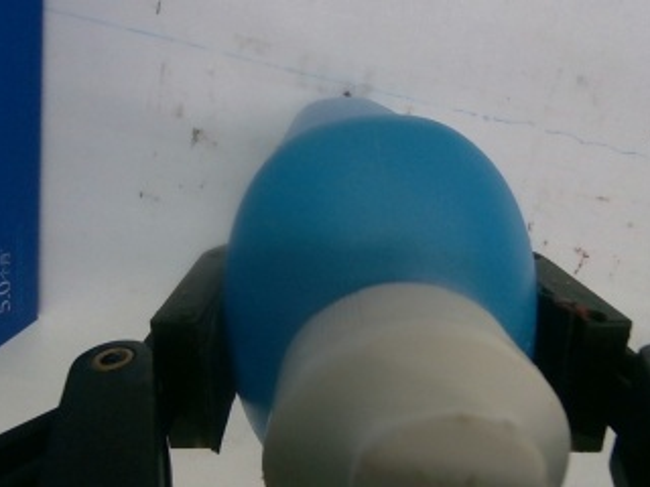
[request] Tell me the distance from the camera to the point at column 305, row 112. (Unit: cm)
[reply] approx. 21.1 cm
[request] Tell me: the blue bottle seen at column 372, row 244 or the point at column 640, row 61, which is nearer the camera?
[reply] the blue bottle seen at column 372, row 244
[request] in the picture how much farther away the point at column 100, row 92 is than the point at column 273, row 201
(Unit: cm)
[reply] approx. 13.9 cm
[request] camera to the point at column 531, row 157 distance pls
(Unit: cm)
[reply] approx. 23.0 cm
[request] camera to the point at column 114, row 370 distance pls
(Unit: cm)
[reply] approx. 6.6 cm
